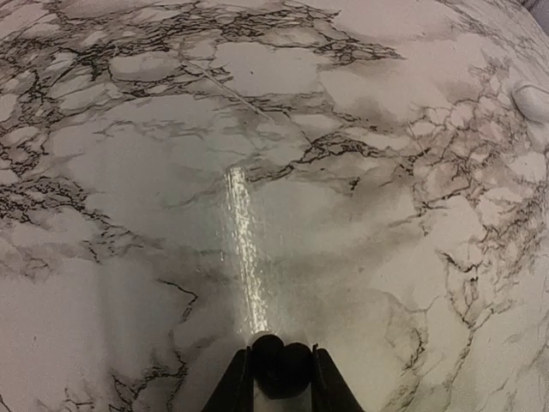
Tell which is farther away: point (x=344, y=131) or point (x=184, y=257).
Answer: point (x=344, y=131)
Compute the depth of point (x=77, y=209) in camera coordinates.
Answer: 0.101 m
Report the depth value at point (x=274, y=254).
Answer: 0.112 m
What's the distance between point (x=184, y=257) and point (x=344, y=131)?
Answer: 0.094 m
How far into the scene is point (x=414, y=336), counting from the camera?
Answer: 0.113 m
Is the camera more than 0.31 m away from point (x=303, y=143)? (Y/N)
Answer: N
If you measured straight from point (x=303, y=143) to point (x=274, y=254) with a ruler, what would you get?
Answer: 0.052 m
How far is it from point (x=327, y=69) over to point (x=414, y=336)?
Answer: 0.145 m
